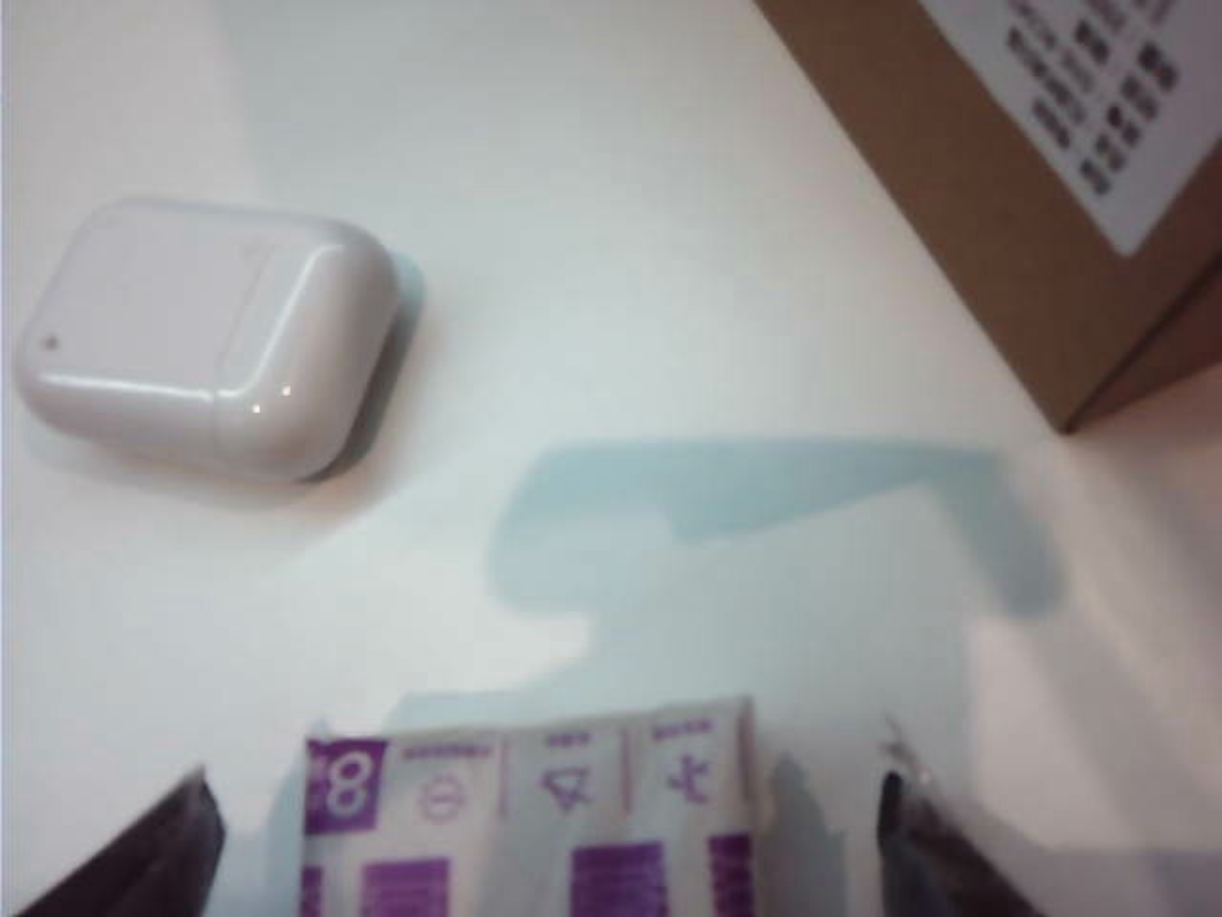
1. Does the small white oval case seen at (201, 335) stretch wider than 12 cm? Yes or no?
No.
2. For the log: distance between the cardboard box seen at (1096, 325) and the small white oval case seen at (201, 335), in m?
0.123 m.
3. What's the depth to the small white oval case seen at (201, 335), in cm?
12.7 cm.
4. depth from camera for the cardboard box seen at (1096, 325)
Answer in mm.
110 mm.
